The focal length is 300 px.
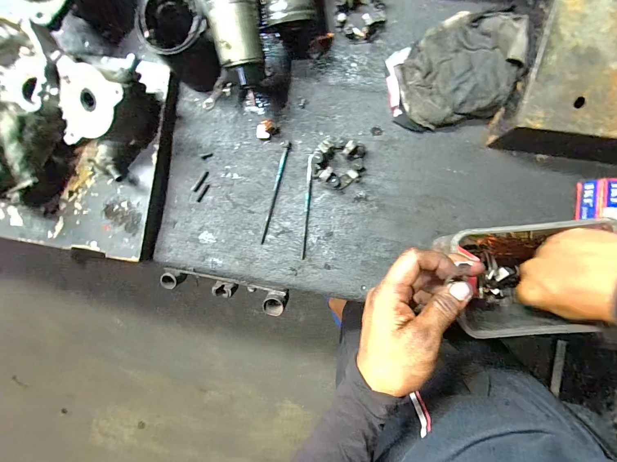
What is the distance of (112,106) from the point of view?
0.347m

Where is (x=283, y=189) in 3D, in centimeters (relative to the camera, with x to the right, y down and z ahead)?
(-3.6, -5.9, 42.2)

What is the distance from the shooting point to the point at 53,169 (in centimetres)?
41.2

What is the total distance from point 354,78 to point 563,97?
23.6cm

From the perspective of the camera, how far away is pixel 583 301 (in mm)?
258

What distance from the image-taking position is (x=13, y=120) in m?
0.346

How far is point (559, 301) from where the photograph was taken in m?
0.272

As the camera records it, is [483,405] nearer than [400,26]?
Yes

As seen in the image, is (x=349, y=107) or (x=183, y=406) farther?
(x=183, y=406)

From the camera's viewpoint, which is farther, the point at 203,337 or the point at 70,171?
the point at 203,337

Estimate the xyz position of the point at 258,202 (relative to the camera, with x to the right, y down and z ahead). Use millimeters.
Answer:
(-72, -41, 427)

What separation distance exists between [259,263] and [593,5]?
45.1cm

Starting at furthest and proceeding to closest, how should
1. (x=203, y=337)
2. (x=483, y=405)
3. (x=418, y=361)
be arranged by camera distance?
(x=203, y=337) > (x=483, y=405) > (x=418, y=361)

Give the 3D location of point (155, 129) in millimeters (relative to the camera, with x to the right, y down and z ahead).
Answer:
(-212, -141, 414)

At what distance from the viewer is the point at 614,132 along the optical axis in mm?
307

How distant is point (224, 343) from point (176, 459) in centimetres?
72.6

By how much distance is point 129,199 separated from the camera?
1.369 feet

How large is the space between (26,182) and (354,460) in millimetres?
497

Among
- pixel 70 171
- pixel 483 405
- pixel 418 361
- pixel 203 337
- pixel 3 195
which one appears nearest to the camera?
pixel 418 361

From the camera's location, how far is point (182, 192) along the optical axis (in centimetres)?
44.3

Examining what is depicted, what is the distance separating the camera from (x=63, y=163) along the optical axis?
42.4 cm

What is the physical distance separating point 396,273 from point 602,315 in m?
0.170

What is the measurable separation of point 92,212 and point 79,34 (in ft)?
0.919
